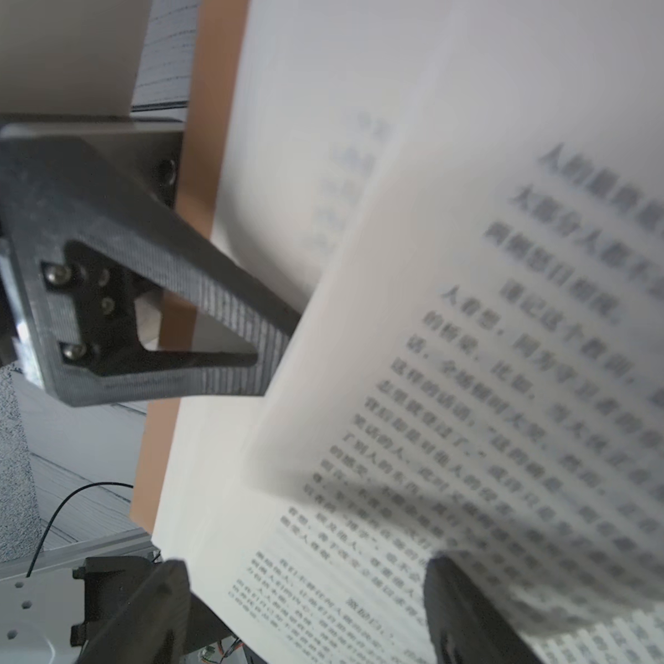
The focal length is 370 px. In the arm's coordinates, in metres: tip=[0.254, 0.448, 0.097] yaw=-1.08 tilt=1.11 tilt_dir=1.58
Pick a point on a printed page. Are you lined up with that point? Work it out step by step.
Printed page: at (556, 390)
Spot straight below the gripper: (350, 543)
Error right in the picture ≈ 0.044 m
Error up in the picture ≈ 0.044 m
Picture right, in the arm's axes = (cos(yaw), sin(yaw)) = (cos(-1.08), sin(-1.08)) = (0.471, -0.882)
Picture up, in the arm's axes = (-sin(yaw), cos(yaw)) = (0.882, 0.471)
Move = error right × picture right + error up × picture up = 0.044 × (0.471, -0.882) + 0.044 × (0.882, 0.471) = (0.060, -0.018) m
Goal = tip + move = (0.254, 0.448) + (0.060, -0.018) = (0.314, 0.430) m
Length of the move = √(0.060² + (-0.018)²) = 0.063 m
Lined up (within 0.02 m)? 0.063 ≥ 0.02, so no
